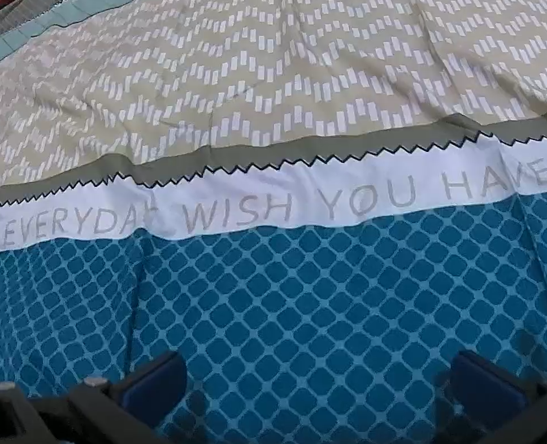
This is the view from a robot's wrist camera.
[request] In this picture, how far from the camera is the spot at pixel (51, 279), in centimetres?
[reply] 23.1 centimetres
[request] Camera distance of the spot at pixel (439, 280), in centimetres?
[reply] 18.0 centimetres
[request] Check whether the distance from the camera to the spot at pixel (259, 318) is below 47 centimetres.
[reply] yes
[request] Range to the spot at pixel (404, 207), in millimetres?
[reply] 209 millimetres
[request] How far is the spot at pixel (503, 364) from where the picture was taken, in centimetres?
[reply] 15.0 centimetres
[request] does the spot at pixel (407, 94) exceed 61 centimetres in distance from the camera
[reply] no
